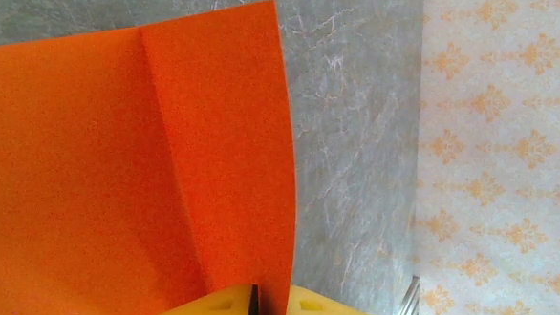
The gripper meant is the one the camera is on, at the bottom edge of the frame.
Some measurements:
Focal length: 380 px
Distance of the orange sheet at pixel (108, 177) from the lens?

0.119 meters

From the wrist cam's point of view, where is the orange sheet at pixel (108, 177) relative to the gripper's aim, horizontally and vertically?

left 0.052 meters; up 0.017 meters

